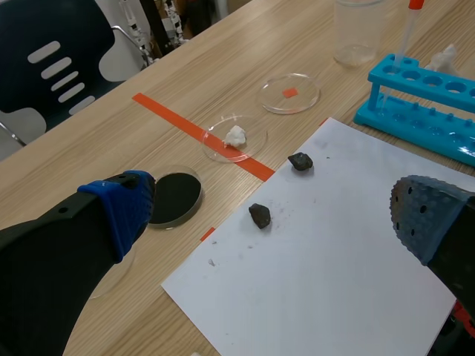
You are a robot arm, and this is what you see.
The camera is 27.7 centimetres above the tabletop.
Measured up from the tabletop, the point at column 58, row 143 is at 0.0 centimetres.
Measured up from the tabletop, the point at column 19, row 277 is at 22.7 centimetres.
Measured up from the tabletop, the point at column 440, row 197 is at 19.8 centimetres.
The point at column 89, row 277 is 20.4 centimetres above the tabletop.
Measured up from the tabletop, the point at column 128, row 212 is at 20.3 centimetres.
